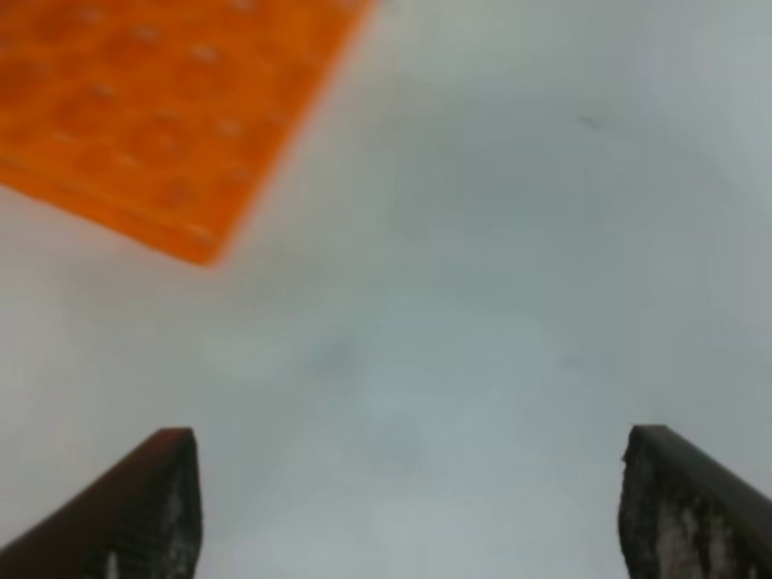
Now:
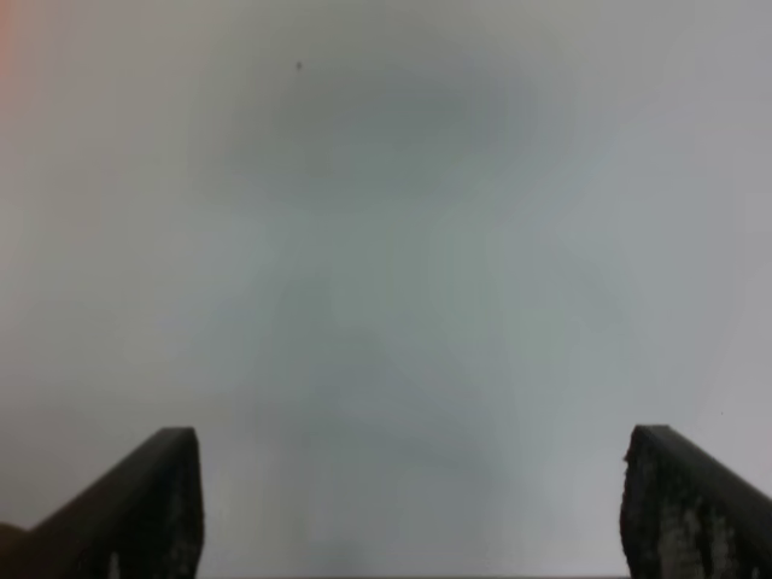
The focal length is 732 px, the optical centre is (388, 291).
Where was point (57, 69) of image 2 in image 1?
[324, 268]
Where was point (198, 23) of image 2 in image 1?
[487, 272]
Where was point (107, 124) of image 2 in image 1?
[354, 352]
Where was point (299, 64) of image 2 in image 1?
[584, 362]
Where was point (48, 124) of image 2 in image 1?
[294, 328]
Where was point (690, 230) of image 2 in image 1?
out of view
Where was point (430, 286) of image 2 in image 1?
out of view
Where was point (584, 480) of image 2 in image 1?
out of view
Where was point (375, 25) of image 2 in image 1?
[687, 350]
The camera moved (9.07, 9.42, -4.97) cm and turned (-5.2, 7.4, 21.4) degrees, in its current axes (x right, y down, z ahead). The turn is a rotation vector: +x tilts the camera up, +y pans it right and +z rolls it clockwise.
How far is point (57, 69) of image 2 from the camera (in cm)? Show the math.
Same point in image 1: (324, 268)
Lens distortion: small
With the camera's turn undone = (324, 268) rotated by (5.2, -7.4, -21.4) degrees = (212, 245)
Shift in y = 245 - 69 = 176 px
Pixels from centre = 245 - 291 = -46 px
Depth = (focal length * move down - pixels from centre * move ahead) / shift = (732 * 9.42 - (-46) * (-4.97)) / 176 = (6895.44 - 228.62) / 176 = 6666.82 / 176 = 37.9 cm
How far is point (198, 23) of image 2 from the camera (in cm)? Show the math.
Same point in image 1: (487, 272)
Lens distortion: small
With the camera's turn undone = (487, 272) rotated by (5.2, -7.4, -21.4) degrees = (368, 190)
Shift in x = 368 - 198 = 170 px
Pixels from centre = 368 - 388 = -20 px
Depth = (focal length * move right - pixels from centre * move ahead) / shift = (732 * 9.07 - (-20) * (-4.97)) / 170 = (6639.24 - 99.4) / 170 = 6539.84 / 170 = 38.5 cm
